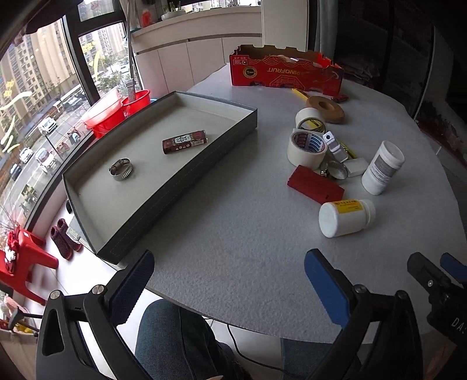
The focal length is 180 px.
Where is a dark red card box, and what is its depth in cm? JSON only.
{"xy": [184, 141], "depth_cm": 24.3}
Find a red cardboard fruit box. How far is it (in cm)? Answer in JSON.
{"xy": [286, 73], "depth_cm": 34.4}
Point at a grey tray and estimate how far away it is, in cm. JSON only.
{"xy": [204, 163], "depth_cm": 21.3}
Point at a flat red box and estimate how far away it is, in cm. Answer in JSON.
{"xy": [315, 188], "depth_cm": 18.9}
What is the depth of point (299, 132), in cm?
22.2
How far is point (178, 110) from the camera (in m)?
0.329
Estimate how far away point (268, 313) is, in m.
0.131
